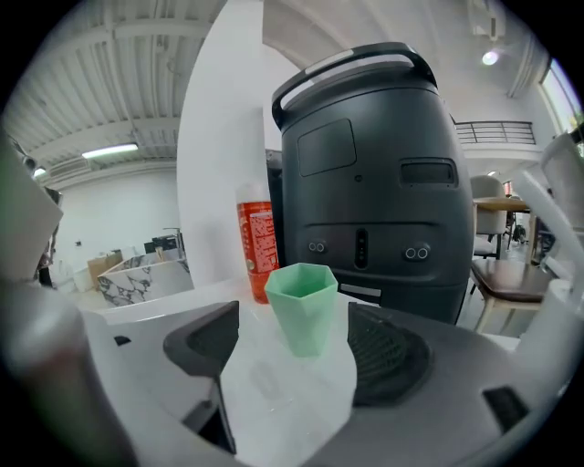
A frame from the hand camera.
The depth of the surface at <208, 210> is twenty-nine centimetres.
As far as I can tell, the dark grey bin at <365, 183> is twenty-six centimetres from the camera.
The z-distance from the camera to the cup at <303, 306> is nine centimetres.
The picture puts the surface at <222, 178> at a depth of thirty centimetres.
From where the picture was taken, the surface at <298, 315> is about ten centimetres away.
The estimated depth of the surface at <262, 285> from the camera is twenty-two centimetres.
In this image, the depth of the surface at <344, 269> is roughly thirty-two centimetres.
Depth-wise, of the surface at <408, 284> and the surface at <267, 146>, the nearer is the surface at <408, 284>.
